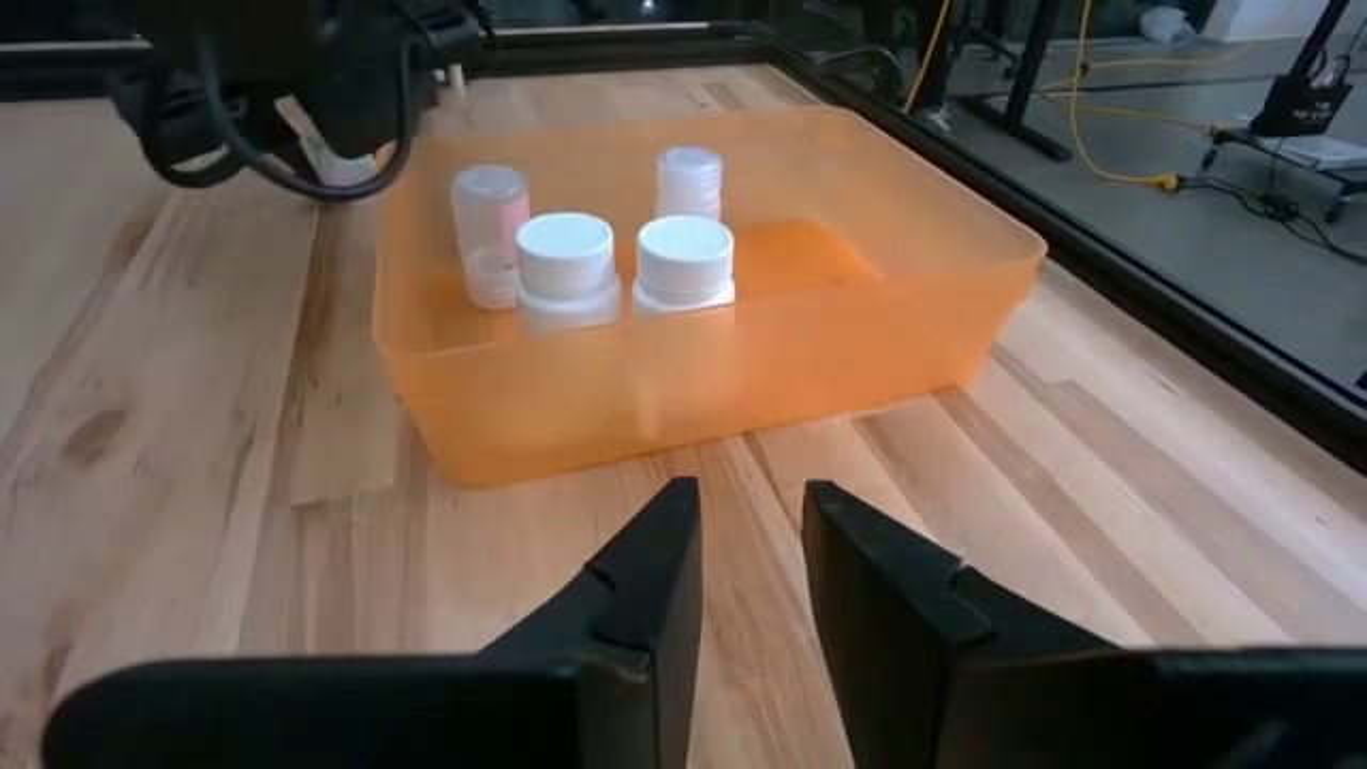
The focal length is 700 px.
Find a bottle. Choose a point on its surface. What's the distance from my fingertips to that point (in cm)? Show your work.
Where the fingertips would meet: pixel (761, 507), depth ≈ 10.9 cm
Bottle: pixel (567, 268), depth ≈ 24.4 cm
Forward = object depth − fingertip depth = 24.4 − 10.9 = 13.5 cm
Right of the fingertips ≈ -5.5 cm
Down from the fingertips ≈ -6.1 cm
Distance = √(forward² + right² + down²) = √(13.5² + (-5.5)² + (-6.1)²) = 15.8 cm
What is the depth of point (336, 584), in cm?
21.9
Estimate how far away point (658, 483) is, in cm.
25.8
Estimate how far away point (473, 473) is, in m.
0.246
